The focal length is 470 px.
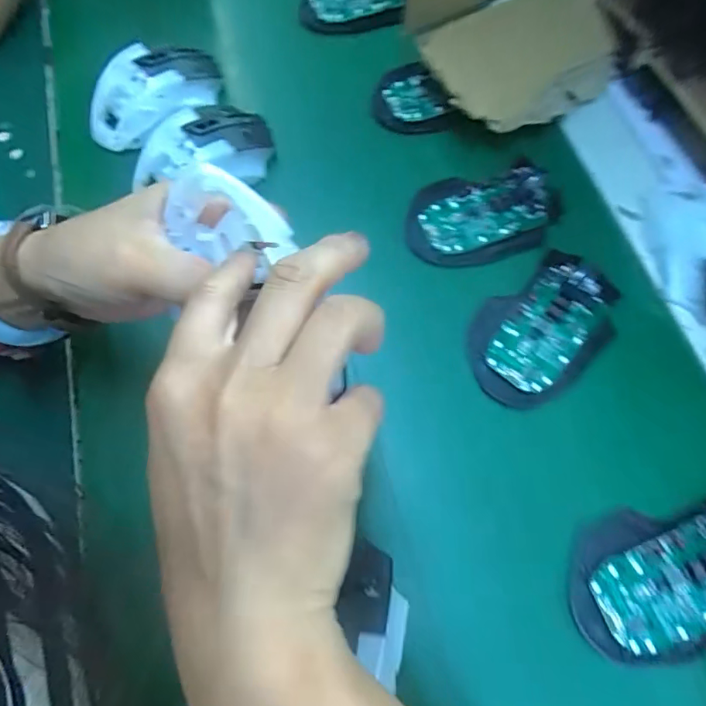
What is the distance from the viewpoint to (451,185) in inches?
14.00

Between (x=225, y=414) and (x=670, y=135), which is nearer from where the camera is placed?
(x=225, y=414)

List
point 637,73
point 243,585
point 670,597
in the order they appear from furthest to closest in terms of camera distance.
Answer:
1. point 637,73
2. point 670,597
3. point 243,585

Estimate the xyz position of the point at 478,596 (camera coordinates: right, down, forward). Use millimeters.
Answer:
(74, 145, 284)

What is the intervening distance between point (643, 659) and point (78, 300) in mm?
332

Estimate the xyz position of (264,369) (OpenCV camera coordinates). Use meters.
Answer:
(-0.027, 0.005, 0.144)

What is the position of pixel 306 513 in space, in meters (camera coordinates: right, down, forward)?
(-0.013, 0.046, 0.135)

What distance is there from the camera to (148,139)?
367 mm

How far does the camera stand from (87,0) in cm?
54.0

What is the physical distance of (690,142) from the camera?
36.5 centimetres

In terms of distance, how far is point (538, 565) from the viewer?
0.918 ft

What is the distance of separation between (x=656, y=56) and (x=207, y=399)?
1.417 ft

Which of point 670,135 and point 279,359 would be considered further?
point 670,135

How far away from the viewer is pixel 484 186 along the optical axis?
1.156 feet

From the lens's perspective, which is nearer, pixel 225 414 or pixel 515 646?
pixel 225 414

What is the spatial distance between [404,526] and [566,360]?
14.8cm

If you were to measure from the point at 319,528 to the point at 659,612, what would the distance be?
230mm

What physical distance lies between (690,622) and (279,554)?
0.824ft

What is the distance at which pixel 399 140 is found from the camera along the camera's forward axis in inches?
15.55

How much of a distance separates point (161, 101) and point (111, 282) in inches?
9.55

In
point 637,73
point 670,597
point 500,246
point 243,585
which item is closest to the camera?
point 243,585

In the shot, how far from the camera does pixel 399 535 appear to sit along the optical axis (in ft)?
0.930

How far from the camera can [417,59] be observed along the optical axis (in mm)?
382
